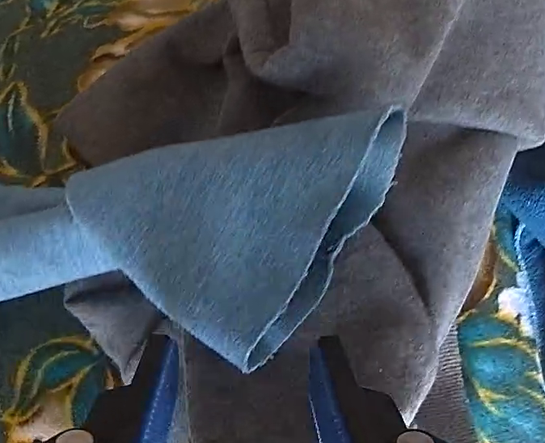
Estimate how far from the lens the grey garment at (x=392, y=38) is. Give it in centimetres. Number only. 14.5
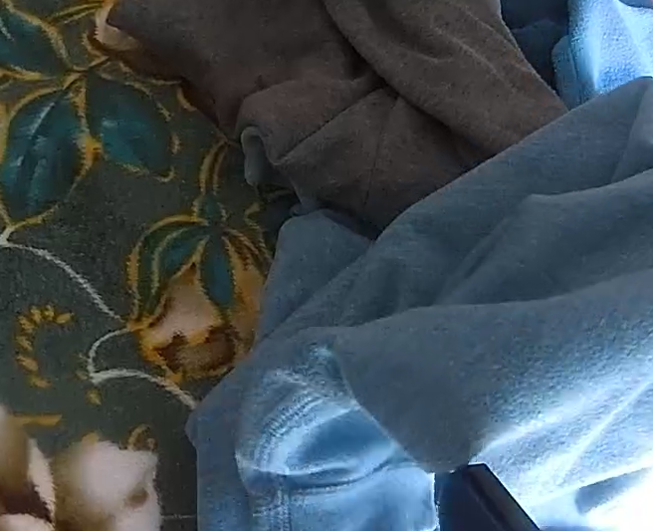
Estimate how far from the lens the spot at (x=34, y=189) is. Give it in centimetres. Number only. 23.7
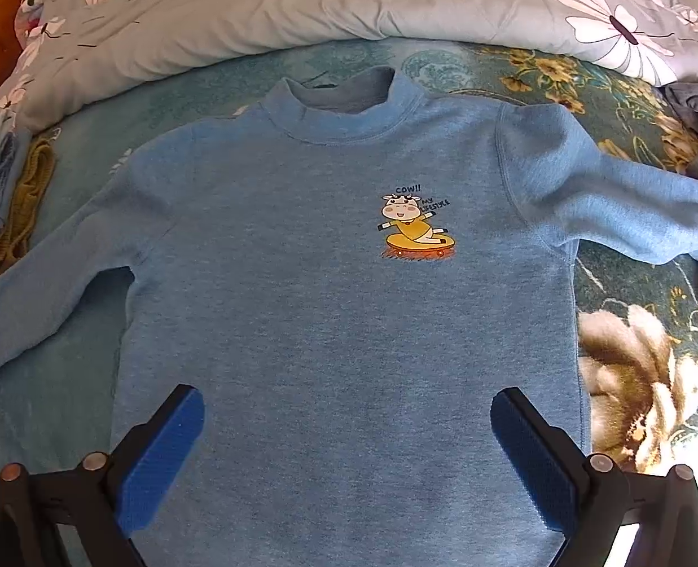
Estimate how far from the lens the blue sweatshirt at (x=328, y=295) is. Give it in centimetres. Number only. 21.8
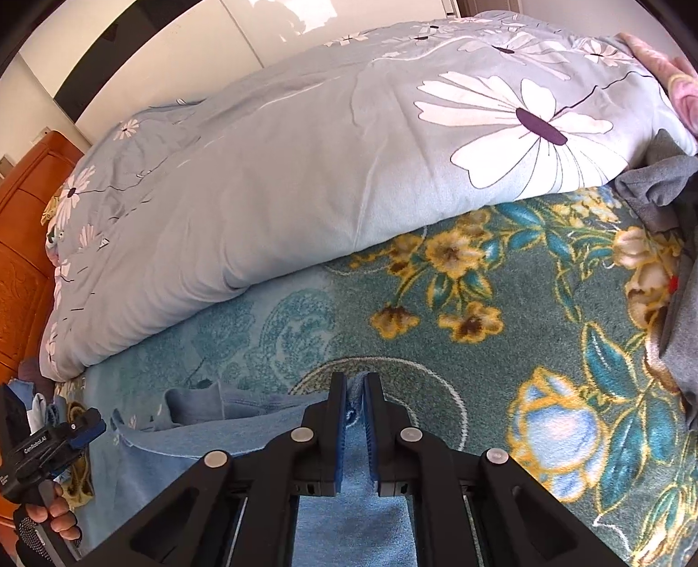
Estimate how far from the lens the pale floral quilt at (x=299, y=190) is. Give it in centimetres. Number only. 23.7
